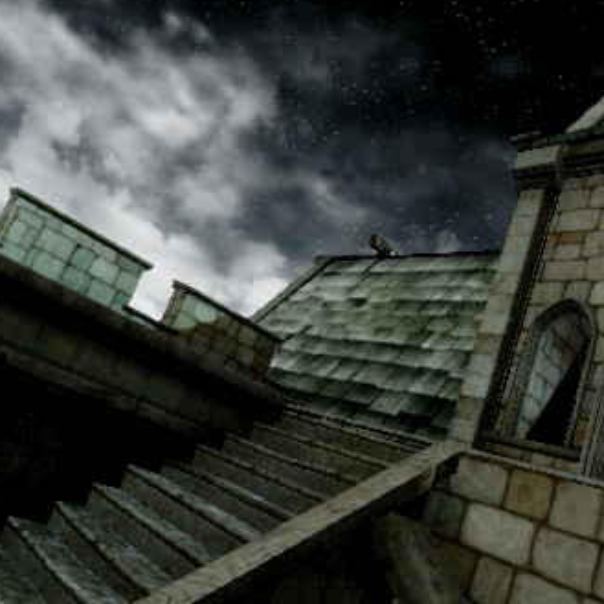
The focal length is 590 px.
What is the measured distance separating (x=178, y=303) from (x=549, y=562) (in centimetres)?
766

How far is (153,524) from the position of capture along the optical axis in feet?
15.1

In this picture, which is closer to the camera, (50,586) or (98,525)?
(50,586)

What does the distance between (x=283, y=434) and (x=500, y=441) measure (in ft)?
9.31

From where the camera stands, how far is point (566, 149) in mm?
8415

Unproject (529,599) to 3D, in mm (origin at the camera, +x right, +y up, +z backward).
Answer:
(1607, -2115, -4189)

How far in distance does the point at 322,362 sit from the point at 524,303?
206 inches

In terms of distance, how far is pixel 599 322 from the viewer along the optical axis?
719 centimetres

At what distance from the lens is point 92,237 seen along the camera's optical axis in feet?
30.5

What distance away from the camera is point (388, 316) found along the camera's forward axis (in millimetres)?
12998

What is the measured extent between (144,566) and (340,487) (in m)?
1.73

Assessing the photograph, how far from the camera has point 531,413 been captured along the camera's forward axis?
8546mm

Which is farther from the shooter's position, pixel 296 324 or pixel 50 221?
pixel 296 324

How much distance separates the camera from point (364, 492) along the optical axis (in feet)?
14.7

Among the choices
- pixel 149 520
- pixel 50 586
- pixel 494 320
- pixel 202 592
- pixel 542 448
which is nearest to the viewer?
pixel 202 592

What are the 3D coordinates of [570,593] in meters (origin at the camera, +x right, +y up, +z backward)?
(1.82, -1.99, -4.03)

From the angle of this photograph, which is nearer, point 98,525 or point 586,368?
point 98,525

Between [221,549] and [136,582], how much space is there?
70cm

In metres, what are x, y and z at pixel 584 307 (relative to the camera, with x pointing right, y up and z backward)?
(3.46, -0.08, -7.33)

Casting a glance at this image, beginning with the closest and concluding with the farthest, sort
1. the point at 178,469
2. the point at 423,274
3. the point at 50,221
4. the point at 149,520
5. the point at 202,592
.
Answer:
the point at 202,592 → the point at 149,520 → the point at 178,469 → the point at 50,221 → the point at 423,274

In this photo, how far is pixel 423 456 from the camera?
5.02m

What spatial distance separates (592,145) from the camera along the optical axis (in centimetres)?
815

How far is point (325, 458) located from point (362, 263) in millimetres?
11130
